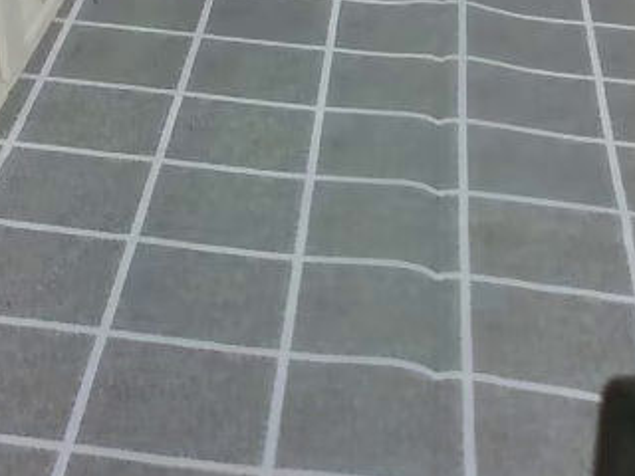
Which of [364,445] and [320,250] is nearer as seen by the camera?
[364,445]

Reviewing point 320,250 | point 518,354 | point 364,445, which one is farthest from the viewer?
point 320,250

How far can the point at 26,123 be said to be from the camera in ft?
1.239

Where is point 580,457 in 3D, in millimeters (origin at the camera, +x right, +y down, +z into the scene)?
(62, 52, 293)

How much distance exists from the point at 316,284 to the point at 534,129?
110 mm

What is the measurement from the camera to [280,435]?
289 millimetres

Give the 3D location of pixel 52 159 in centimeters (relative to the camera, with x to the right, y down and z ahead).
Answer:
(-8.1, -2.4, 36.5)

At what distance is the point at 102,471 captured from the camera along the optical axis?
0.905ft

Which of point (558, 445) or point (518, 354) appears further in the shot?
point (518, 354)

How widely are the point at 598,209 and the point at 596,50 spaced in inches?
3.76

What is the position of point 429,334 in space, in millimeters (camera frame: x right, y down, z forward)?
(29, 25, 322)

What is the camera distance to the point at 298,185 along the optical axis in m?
0.366

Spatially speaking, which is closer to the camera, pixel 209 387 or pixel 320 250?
pixel 209 387

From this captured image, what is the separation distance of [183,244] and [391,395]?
0.077 meters

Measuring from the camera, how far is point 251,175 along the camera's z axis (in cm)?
36.8

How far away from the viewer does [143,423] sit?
11.33 inches

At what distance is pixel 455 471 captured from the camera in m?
0.287

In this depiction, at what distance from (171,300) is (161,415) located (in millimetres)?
41

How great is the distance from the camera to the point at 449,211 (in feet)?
1.192

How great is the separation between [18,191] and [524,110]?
17.0 cm

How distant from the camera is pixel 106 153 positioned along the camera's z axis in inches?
14.57

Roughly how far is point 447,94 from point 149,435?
0.591 feet

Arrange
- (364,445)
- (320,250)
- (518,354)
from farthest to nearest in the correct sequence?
(320,250)
(518,354)
(364,445)
